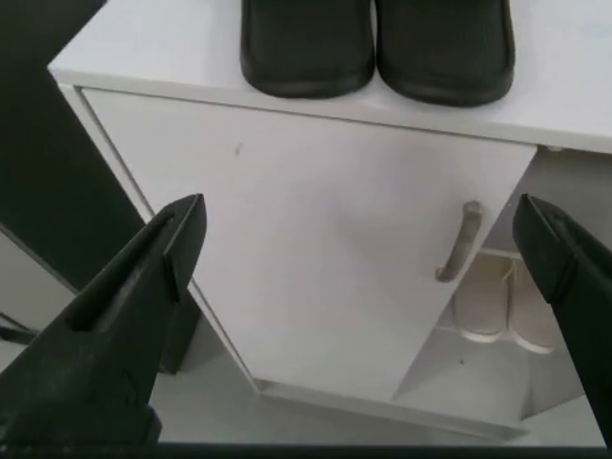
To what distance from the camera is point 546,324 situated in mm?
559

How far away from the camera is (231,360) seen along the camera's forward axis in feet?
3.13

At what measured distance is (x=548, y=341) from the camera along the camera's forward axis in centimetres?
55.2

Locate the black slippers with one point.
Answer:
(375, 43)

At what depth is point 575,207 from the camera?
1.509 ft

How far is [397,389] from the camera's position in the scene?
29.59 inches

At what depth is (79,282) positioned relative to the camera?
0.63 metres
